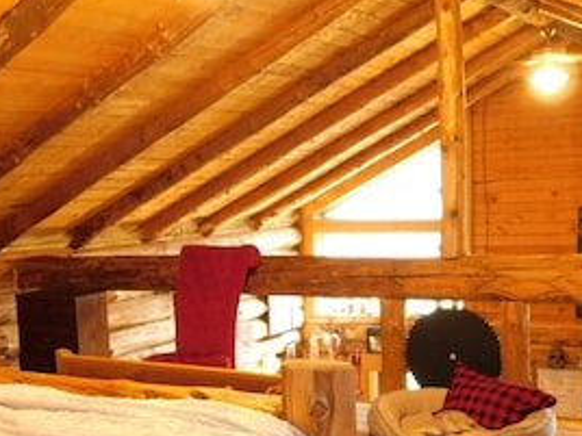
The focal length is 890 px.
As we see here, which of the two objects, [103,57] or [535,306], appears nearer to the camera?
[103,57]

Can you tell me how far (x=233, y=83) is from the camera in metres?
5.18

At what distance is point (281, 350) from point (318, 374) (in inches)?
299

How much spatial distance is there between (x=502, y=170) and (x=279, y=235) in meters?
2.44

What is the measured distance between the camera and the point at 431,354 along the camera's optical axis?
18.4 feet

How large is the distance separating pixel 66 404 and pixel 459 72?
3552 mm

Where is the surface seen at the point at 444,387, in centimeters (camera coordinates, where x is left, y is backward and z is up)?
(-95, -547, -105)

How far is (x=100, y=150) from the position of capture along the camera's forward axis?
5.49 m

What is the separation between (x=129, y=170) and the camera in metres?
6.01

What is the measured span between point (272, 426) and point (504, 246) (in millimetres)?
7292

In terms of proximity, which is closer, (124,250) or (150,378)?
(150,378)

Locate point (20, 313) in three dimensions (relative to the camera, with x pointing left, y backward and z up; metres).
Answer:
(1.77, -5.81, -0.63)

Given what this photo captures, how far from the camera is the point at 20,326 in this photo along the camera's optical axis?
19.2 feet

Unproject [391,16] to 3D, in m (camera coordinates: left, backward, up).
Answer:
(-0.66, -6.06, 1.30)

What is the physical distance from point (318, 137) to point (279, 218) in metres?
2.53

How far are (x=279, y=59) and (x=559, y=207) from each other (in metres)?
4.57

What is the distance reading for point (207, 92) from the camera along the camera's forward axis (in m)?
5.25

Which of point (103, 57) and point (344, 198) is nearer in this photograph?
point (103, 57)

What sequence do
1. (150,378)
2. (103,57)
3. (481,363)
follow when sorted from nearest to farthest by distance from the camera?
(150,378)
(103,57)
(481,363)

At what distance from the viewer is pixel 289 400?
7.56ft

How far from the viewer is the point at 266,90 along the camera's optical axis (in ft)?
19.5

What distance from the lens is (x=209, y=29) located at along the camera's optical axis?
15.4 feet

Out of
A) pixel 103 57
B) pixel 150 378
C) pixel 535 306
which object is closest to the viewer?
pixel 150 378
